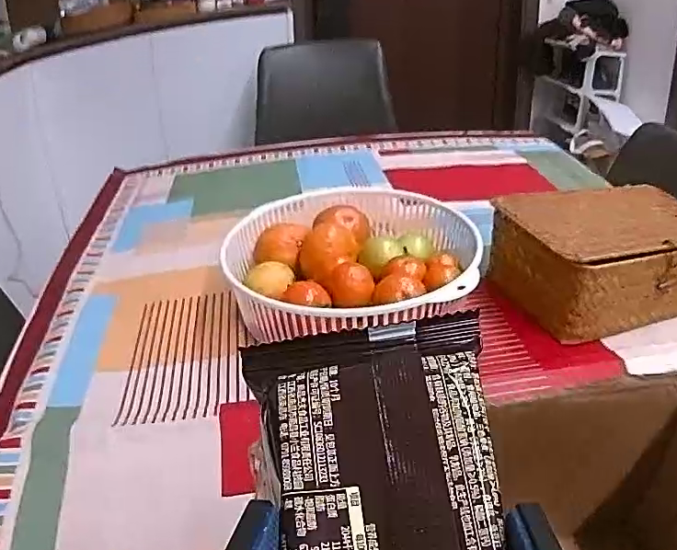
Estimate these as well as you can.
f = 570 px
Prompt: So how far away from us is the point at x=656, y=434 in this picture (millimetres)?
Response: 273

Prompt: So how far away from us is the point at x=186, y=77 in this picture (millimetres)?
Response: 1761

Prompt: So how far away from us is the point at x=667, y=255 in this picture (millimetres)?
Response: 499

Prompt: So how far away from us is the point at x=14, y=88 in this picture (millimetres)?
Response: 1510

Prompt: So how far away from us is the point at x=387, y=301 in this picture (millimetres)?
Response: 483

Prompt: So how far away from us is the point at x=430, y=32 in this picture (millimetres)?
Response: 2243

